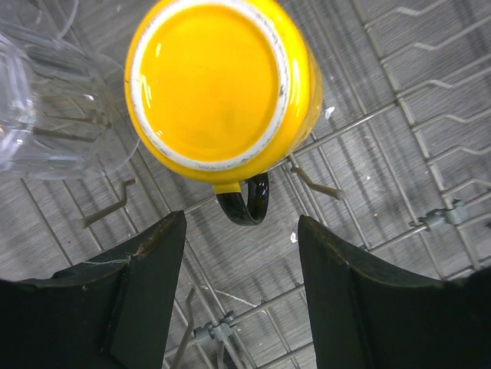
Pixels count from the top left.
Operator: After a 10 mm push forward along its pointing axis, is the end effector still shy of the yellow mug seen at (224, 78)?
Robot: yes
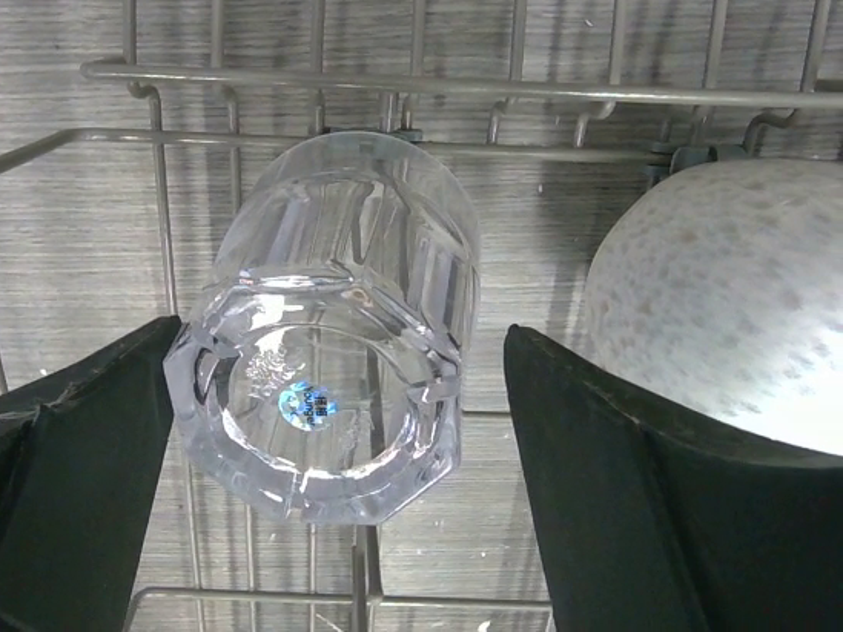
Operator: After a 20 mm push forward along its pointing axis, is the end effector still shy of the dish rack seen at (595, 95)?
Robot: yes
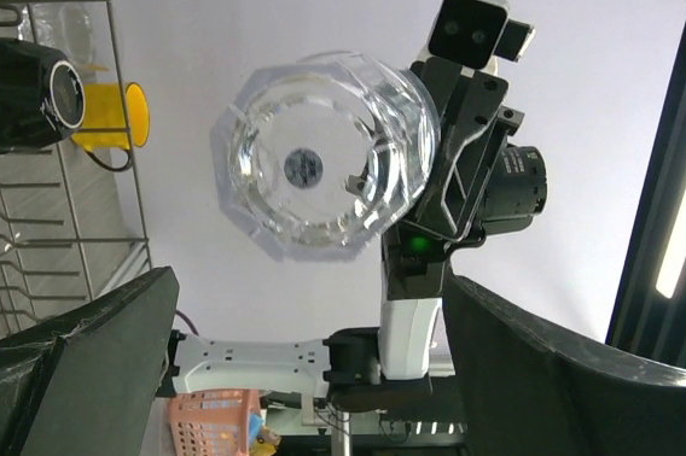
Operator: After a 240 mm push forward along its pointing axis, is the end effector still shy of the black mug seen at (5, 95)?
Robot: no
